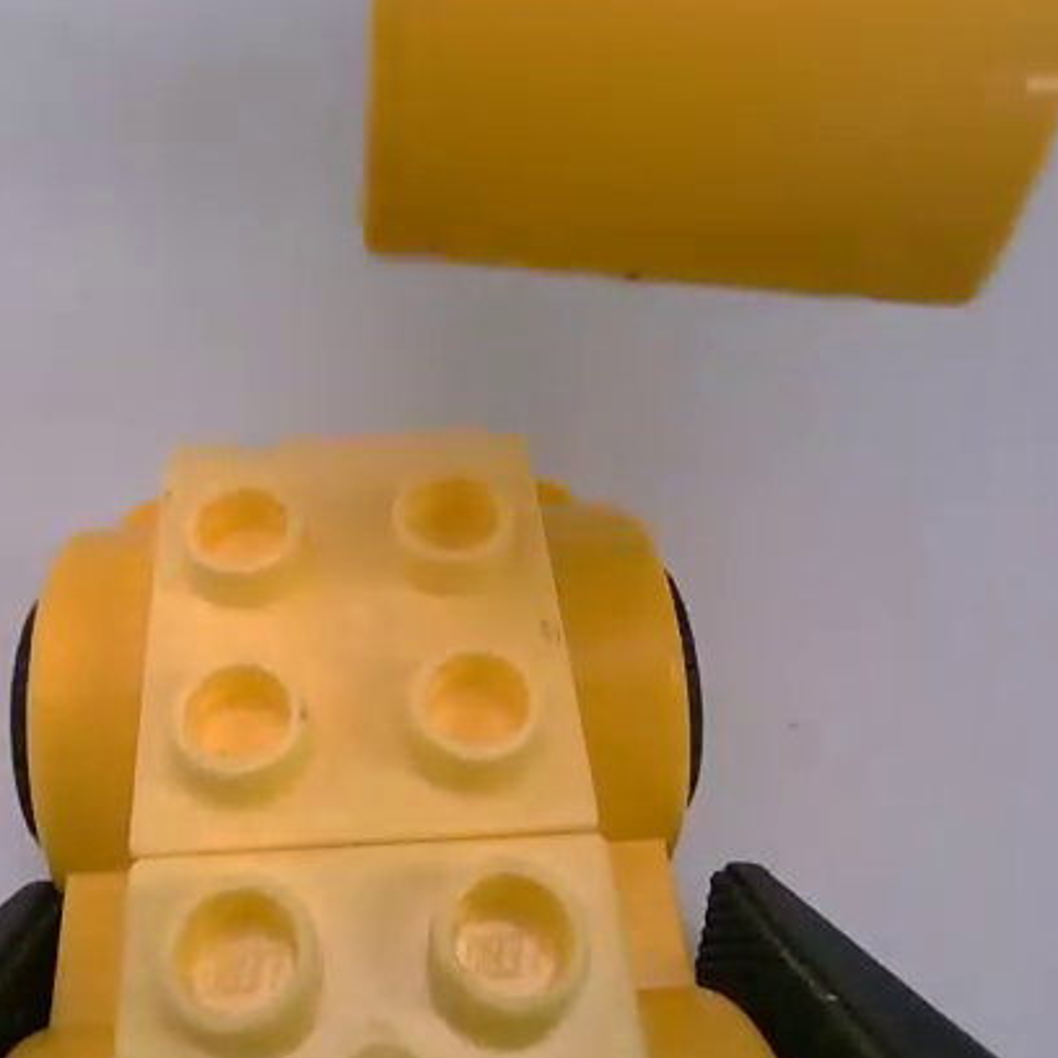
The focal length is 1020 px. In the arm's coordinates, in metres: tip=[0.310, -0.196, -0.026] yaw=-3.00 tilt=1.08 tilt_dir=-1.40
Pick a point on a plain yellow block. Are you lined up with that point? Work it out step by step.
Plain yellow block: pixel (701, 105)
Spot straight below the gripper: (390, 934)
Gap right in the image: about 0.019 m
Gap up in the image: about 0.019 m
Image right, in the arm's axes = (cos(yaw), sin(yaw)) = (cos(-3.00), sin(-3.00)) = (-0.990, -0.141)
Image up, in the arm's axes = (-sin(yaw), cos(yaw)) = (0.141, -0.990)
Move = gap right * image right + gap up * image up = 0.019 * (-0.990, -0.141) + 0.019 * (0.141, -0.990) = (-0.016, -0.021) m
New position = tip + move = (0.310, -0.196) + (-0.016, -0.021) = (0.294, -0.217) m
Distance to move = sqrt((-0.016)^2 + (-0.021)^2) = 0.026 m
Lined up (within 0.02 m)? 0.026 >= 0.02, so no
